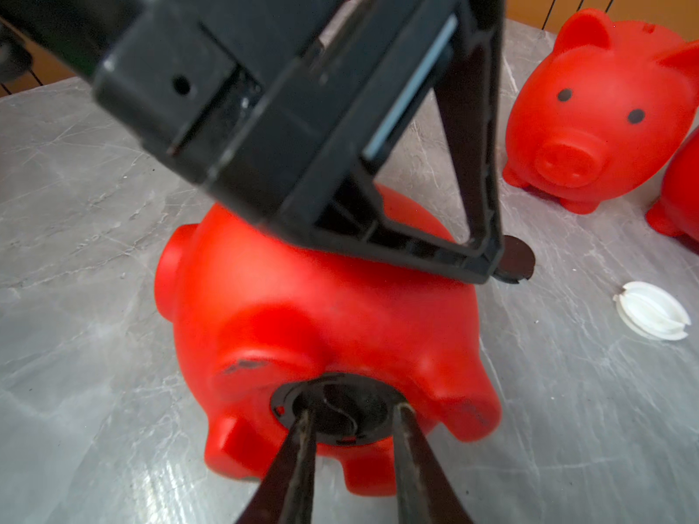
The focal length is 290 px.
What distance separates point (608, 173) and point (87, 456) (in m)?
0.319

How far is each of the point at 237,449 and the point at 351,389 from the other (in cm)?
4.0

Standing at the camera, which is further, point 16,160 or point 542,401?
point 16,160

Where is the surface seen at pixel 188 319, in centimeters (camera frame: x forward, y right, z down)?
(8.2, -4.4, 1.5)

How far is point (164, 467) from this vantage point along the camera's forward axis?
14.1 centimetres

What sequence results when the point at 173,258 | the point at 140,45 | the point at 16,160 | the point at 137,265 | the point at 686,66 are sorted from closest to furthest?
the point at 140,45 → the point at 173,258 → the point at 686,66 → the point at 137,265 → the point at 16,160

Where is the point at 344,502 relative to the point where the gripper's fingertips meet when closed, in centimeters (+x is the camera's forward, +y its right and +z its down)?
(3.6, -0.4, 5.1)

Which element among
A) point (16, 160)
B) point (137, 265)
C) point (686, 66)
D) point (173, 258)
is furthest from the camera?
point (16, 160)

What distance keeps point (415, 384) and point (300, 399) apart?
35mm

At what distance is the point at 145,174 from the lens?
26.1cm

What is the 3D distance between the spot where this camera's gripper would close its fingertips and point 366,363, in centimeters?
3.1

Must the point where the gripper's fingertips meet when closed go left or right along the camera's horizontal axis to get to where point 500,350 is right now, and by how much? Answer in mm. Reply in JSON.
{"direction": "right", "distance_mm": 84}

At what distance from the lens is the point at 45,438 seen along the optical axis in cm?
14.9

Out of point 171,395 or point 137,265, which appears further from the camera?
point 137,265

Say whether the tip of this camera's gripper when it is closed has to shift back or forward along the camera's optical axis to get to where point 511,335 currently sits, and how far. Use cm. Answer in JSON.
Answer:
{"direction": "forward", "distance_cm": 7.7}

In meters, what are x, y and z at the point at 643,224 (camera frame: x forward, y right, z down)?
(0.219, 0.224, -0.027)

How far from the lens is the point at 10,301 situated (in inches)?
7.58

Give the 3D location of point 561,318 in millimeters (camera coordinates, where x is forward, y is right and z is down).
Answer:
(178, 129, 32)

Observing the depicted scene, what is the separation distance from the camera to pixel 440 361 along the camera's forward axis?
7.9 cm

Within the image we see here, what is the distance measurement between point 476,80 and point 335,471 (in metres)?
0.152

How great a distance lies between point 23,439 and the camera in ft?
0.490

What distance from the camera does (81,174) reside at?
0.264 m

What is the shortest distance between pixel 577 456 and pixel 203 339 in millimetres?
172

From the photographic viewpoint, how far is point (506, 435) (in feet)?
0.474

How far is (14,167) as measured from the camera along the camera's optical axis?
0.886 ft

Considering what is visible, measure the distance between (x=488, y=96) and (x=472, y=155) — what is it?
14 millimetres
